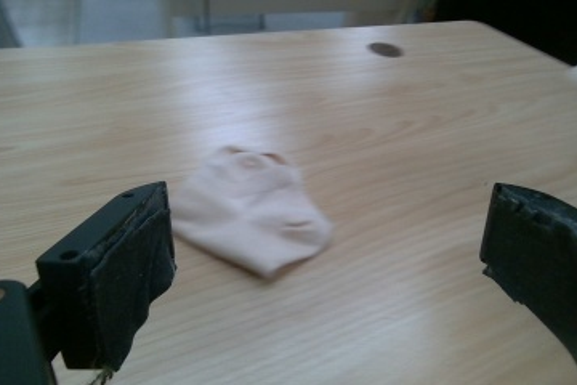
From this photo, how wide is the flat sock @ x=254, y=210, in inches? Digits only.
4.3
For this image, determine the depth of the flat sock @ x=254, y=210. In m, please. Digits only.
0.229
